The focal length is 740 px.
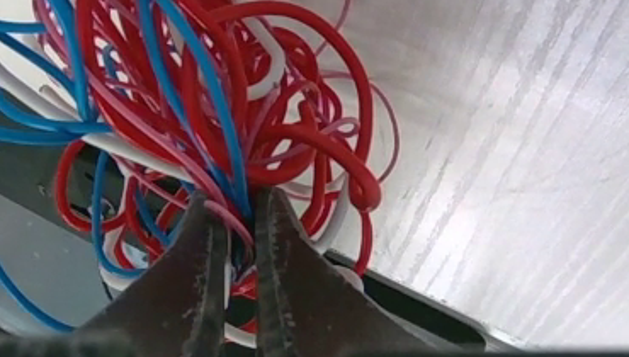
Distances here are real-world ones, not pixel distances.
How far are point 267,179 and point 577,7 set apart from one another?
3.08 inches

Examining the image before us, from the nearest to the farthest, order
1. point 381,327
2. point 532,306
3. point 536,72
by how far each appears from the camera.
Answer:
point 381,327 < point 536,72 < point 532,306

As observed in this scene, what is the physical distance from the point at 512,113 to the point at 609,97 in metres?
0.025

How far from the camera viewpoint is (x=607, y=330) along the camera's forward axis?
0.254 meters

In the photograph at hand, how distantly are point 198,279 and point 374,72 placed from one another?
4.76 inches

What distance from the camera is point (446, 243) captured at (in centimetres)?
25.7

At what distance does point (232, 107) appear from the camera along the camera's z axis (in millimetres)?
133

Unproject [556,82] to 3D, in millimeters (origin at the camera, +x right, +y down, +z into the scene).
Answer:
(57, -23, 179)

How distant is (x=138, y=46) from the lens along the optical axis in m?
0.135

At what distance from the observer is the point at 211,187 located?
13.2 centimetres

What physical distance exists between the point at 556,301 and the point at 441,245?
0.134 feet

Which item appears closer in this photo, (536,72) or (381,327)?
(381,327)

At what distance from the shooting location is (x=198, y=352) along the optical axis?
0.071m

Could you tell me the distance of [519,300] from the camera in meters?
0.264

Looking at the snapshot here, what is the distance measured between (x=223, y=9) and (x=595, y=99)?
0.095m

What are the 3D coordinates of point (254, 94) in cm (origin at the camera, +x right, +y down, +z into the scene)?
(-1.2, -1.6, 13.9)

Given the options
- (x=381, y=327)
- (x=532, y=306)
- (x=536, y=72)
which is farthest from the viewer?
(x=532, y=306)

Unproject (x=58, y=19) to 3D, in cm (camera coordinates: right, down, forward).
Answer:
(-4.8, -3.0, 13.3)

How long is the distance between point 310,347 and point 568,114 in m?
0.132

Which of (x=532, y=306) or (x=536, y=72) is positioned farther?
(x=532, y=306)

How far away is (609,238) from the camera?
0.216 meters

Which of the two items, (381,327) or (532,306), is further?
(532,306)

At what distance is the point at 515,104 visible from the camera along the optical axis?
0.624ft
